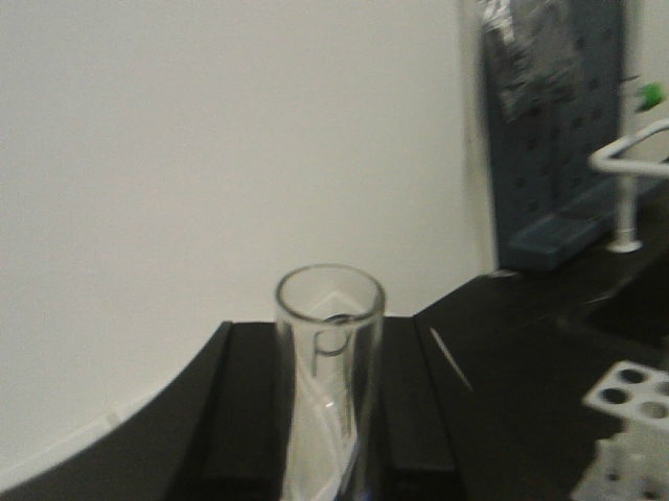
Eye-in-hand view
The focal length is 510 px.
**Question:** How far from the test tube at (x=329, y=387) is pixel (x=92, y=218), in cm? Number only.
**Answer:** 49.5

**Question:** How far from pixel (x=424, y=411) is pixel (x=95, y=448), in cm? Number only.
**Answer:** 5.1

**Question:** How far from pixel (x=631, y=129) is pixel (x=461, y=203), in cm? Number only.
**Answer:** 28.5

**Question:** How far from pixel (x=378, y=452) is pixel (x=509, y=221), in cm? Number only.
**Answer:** 87.2

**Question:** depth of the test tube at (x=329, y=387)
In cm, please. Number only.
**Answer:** 9.8

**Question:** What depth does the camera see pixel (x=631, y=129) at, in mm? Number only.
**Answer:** 821

